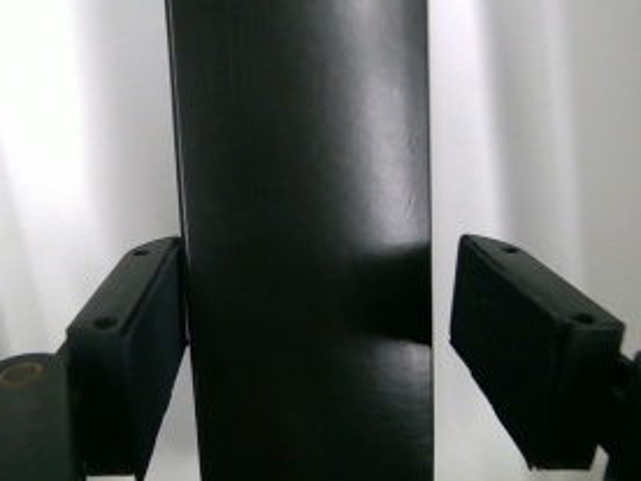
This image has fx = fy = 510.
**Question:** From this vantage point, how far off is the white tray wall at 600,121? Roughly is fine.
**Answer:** 17 cm

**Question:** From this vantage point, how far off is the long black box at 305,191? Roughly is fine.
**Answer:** 9 cm

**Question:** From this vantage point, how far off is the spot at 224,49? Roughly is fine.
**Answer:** 8 cm

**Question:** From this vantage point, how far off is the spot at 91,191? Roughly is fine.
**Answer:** 14 cm

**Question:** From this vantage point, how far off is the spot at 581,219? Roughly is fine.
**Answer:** 17 cm

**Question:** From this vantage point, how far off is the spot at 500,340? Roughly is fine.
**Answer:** 8 cm

